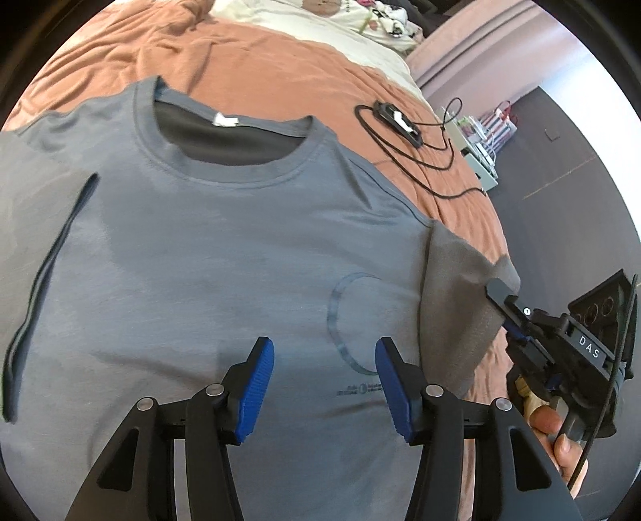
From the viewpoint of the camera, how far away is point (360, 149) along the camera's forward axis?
262 millimetres

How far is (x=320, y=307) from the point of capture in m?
0.187

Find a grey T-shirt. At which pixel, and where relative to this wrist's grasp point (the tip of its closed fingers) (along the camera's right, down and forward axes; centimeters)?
(224, 256), offset (-6.8, -4.9, 3.2)

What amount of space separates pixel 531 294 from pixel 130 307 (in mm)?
1555

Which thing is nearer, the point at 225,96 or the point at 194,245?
the point at 194,245

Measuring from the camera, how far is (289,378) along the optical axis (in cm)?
15.2

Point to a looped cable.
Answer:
[451, 196]

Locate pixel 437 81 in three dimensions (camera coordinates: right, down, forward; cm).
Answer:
(59.3, -101.3, 85.7)

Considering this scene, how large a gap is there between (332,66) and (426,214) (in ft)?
1.037

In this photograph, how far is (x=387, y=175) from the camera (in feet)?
0.920

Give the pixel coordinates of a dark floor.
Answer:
(561,192)

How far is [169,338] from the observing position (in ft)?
0.417

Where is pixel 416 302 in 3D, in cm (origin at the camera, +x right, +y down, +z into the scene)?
(10.0, 2.7, 24.8)

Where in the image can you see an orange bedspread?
(257, 52)

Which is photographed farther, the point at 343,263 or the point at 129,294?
the point at 343,263

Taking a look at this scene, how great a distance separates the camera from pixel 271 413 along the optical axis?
0.137m

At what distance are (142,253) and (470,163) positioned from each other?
1366 mm

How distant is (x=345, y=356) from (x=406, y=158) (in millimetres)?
290

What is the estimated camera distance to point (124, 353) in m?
0.108

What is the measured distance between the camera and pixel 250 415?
7.5 centimetres
